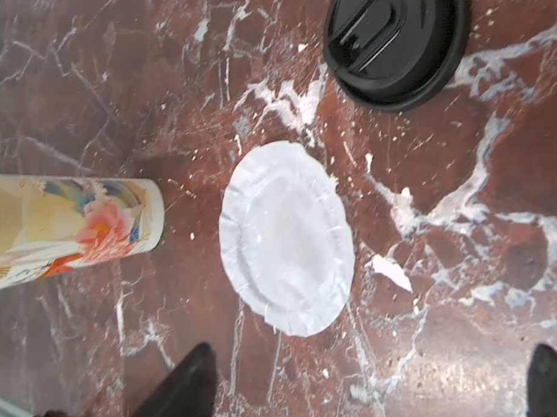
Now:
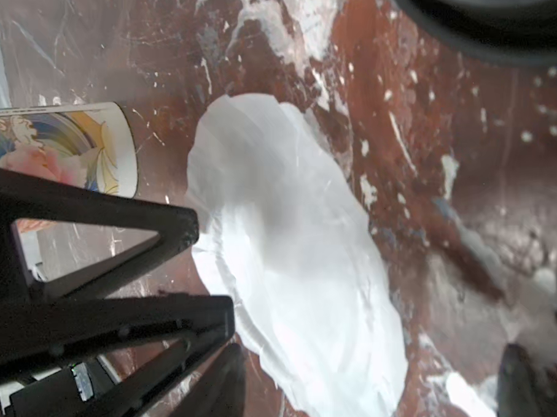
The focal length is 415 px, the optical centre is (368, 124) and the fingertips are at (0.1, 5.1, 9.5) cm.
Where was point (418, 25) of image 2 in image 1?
[354, 102]
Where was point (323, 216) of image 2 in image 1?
[311, 199]
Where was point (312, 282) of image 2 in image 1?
[303, 240]
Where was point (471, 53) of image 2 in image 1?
[373, 108]
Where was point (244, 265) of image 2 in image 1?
[256, 254]
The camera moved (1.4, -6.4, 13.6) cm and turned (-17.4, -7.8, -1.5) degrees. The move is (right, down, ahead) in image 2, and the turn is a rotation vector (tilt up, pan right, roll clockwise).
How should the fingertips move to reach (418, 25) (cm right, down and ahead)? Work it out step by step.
Same point in image 1: (354, 102)
Lens distortion: small
Corrected for the turn = (354, 102) rotated by (17.4, 7.8, 1.5) degrees = (414, -31)
Parallax in y = -31 - 25 = -56 px
Pixels from centre = -31 - 124 = -155 px
Depth = (focal length * move down - pixels from centre * move ahead) / parallax = (415 * (-6.4) - (-155) * 13.6) / (-56) = (-2656 - (-2108)) / (-56) = -548 / (-56) = 9.8 cm
Right of the camera = (x - centre x) * depth / focal length = (418 - 368) * 9.8 / 415 = 1.2 cm
Down from the camera = (y - centre y) * depth / focal length = (25 - 124) * 9.8 / 415 = -2.3 cm
Offset = (right, down, depth) - fingertips = (1.2, -2.3, 9.8) - (0.1, 5.1, 9.5) = (1.1, -7.4, 0.3) cm
Between the fingers? no
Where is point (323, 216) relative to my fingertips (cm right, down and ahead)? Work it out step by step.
Same point in image 1: (311, 199)
Lens distortion: small
Corrected for the turn = (311, 199) rotated by (17.4, 7.8, 1.5) degrees = (368, 71)
Parallax in y = 71 - 216 = -145 px
Pixels from centre = 71 - 124 = -53 px
Depth = (focal length * move down - pixels from centre * move ahead) / parallax = (415 * (-6.4) - (-53) * 13.6) / (-145) = (-2656 - (-720.8)) / (-145) = -1935.2 / (-145) = 13.3 cm
Right of the camera: about -1.4 cm
Down from the camera: about 2.8 cm
Offset = (right, down, depth) - fingertips = (-1.4, 2.8, 13.3) - (0.1, 5.1, 9.5) = (-1.5, -2.3, 3.8) cm
Between the fingers? no
